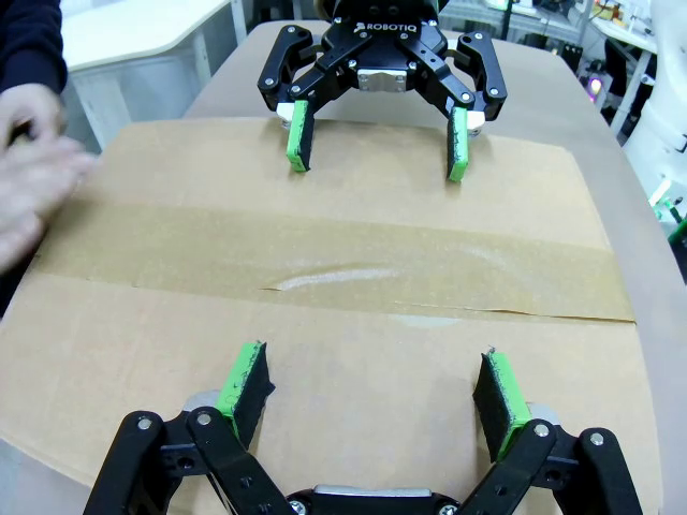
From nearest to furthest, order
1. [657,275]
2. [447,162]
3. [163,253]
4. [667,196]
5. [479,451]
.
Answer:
[479,451], [163,253], [447,162], [657,275], [667,196]

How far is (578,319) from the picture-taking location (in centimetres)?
15.2

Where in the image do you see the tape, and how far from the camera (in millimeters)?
(321,268), 172 millimeters

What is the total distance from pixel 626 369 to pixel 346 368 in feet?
0.41

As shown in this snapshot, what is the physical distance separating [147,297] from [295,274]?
7.0cm

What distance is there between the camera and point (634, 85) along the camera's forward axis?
1.14 metres

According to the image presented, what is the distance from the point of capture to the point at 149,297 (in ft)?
0.53

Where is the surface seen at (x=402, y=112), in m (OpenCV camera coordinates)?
(0.070, -0.182, 0.441)

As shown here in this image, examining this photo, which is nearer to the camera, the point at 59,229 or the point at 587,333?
the point at 587,333

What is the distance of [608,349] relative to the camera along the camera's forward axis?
142 mm

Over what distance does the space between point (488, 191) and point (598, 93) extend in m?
1.85

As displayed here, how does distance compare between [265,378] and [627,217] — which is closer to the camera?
[265,378]

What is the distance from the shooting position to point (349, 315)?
0.16m

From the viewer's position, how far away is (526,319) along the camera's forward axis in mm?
154

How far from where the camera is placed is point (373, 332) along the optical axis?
0.15 metres

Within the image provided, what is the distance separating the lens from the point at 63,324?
0.497 feet

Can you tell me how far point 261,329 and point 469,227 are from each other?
0.362ft

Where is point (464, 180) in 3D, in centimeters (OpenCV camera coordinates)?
(6.8, -4.7, 21.0)
